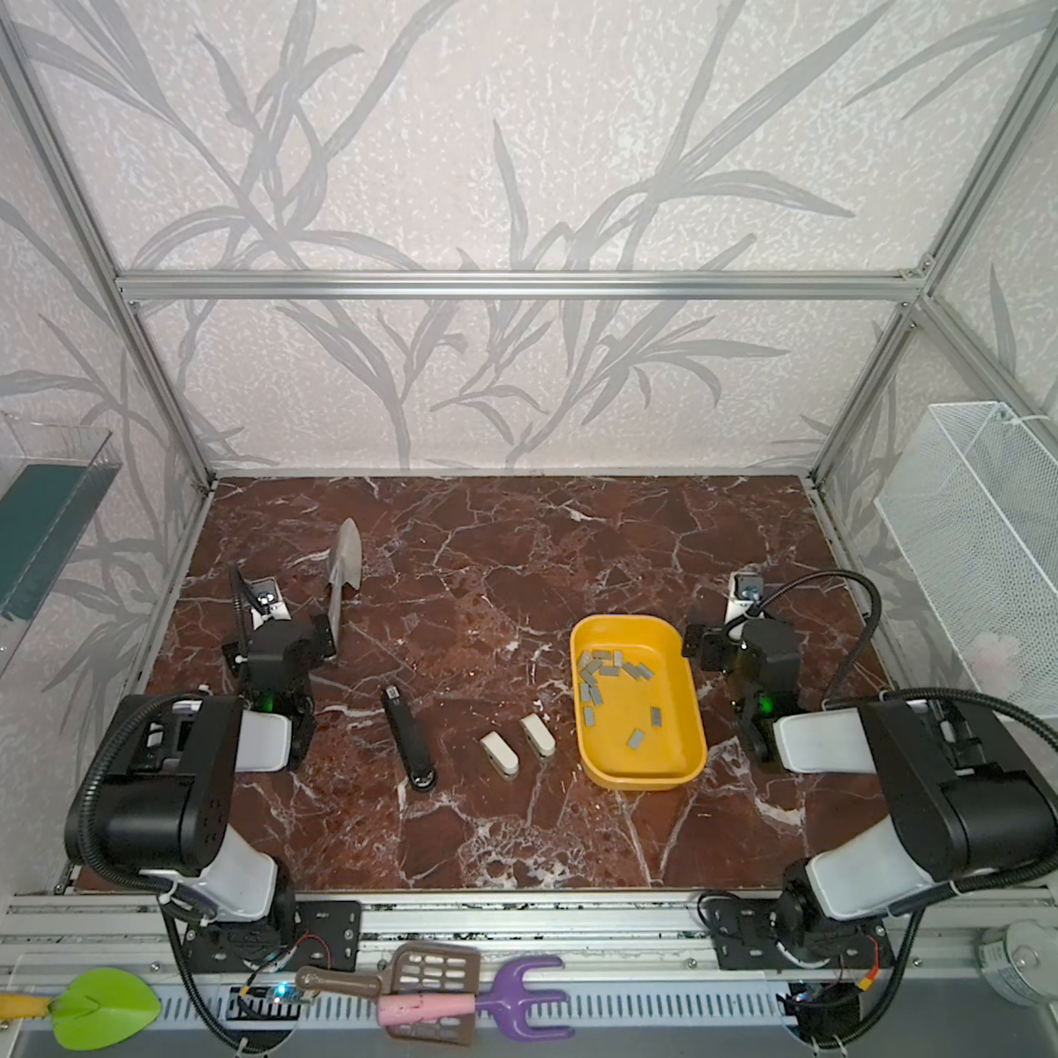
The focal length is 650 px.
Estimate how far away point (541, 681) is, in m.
0.971
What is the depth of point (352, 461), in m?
1.265
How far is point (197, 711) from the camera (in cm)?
51.0
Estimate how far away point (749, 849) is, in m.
0.817
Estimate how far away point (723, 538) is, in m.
1.153
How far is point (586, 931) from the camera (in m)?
0.770
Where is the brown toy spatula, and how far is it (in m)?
(416, 967), 0.739 m
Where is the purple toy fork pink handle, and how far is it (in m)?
(510, 996), 0.699 m
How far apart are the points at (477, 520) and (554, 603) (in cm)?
21.8
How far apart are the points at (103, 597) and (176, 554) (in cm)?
21.9
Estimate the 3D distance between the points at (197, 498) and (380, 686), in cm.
58.8
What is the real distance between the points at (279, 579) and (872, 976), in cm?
95.1
